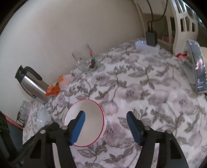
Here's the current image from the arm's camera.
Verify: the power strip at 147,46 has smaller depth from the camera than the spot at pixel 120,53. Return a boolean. true
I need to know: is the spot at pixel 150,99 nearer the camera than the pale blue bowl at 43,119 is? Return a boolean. true
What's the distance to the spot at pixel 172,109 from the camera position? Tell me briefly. The spot at pixel 172,109 sits about 14.3 cm away.
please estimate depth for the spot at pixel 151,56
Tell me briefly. 26.2 cm, roughly.
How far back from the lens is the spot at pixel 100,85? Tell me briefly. 28.0 cm.
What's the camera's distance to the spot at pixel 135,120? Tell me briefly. Somewhere near 8.6 cm.
